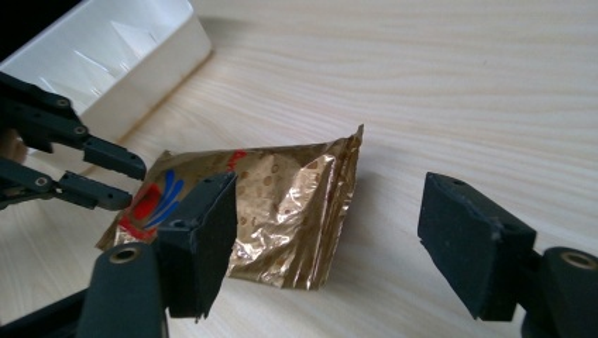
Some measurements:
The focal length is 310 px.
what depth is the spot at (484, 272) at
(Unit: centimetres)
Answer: 7.1 cm.
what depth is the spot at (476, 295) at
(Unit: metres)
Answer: I'd estimate 0.074 m.
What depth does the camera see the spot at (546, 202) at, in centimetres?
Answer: Maybe 14.9 cm.
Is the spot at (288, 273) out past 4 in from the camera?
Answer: Yes.
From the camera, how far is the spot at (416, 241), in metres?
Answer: That's 0.162 m.
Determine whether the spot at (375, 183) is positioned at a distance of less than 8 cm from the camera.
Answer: No.
